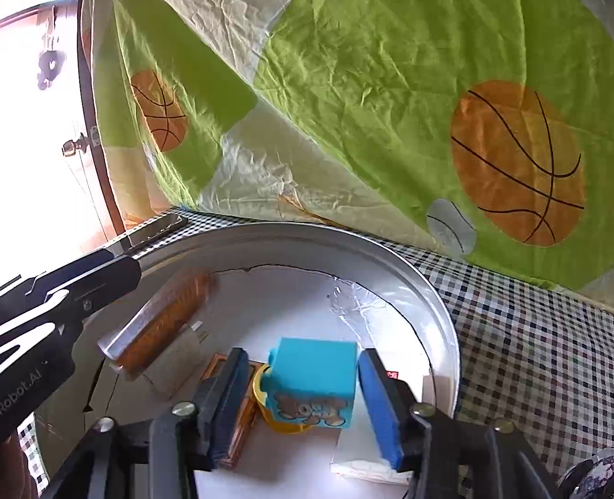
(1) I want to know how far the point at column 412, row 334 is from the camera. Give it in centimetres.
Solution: about 19.0 centimetres
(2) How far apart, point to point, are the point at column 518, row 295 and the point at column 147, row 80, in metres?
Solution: about 0.621 metres
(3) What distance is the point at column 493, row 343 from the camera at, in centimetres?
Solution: about 19.4 centimetres
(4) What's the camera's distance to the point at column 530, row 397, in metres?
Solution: about 0.141 metres
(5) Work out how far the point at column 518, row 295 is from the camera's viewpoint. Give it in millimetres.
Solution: about 240 millimetres
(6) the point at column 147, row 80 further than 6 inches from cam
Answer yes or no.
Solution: yes
